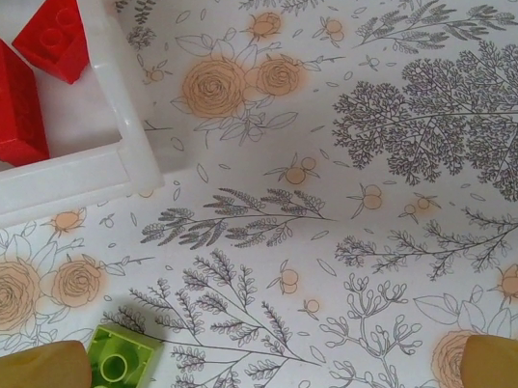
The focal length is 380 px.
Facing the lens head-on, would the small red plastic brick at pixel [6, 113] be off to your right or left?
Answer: right
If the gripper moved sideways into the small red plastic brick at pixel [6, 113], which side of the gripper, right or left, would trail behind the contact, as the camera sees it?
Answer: right
